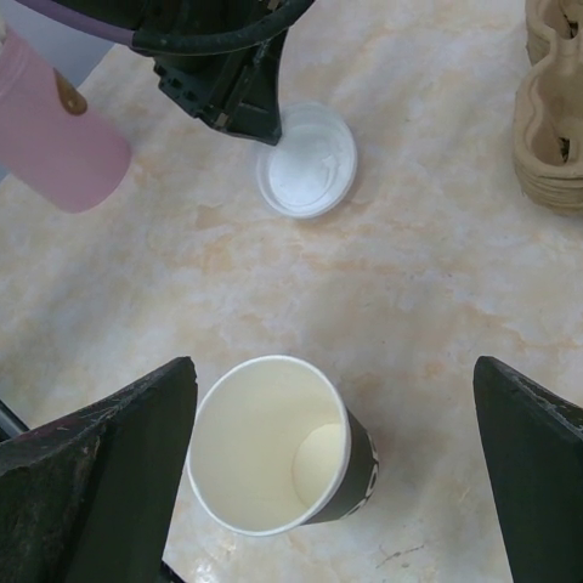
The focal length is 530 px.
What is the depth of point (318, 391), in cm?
30.4
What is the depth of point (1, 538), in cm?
6.4
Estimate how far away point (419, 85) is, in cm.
47.8
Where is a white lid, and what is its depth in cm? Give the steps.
Pixel: (304, 167)
Endpoints: (278, 210), (338, 114)
Size in pixels = √((338 − 278)² + (210 − 114)²) = 113 px
True size ≈ 9.4 cm
Depth = focal length × true size / size in pixels = 530 × 9.4 / 113 = 44.1 cm
